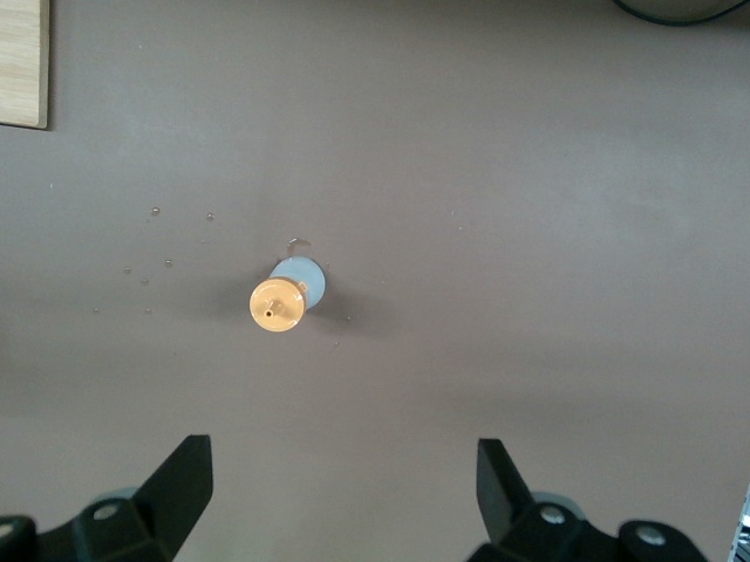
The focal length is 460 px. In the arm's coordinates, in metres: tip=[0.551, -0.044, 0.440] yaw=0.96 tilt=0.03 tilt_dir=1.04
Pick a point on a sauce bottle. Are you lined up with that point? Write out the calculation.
Sauce bottle: at (285, 299)
Spot straight below the gripper: (356, 290)
Gap right in the image ≈ -0.068 m
Gap up in the image ≈ 0.013 m
Image right, in the arm's axes = (cos(yaw), sin(yaw)) = (cos(0.96), sin(0.96)) = (0.574, 0.819)
Image up, in the arm's axes = (-sin(yaw), cos(yaw)) = (-0.819, 0.574)
Move = gap right · image right + gap up · image up = -0.068 · (0.574, 0.819) + 0.013 · (-0.819, 0.574) = (-0.050, -0.048) m
Goal = tip + move = (0.551, -0.044) + (-0.050, -0.048) = (0.501, -0.092) m
Distance to move = √((-0.050)² + (-0.048)²) = 0.069 m
Lined up (within 0.02 m)? 0.069 ≥ 0.02, so no
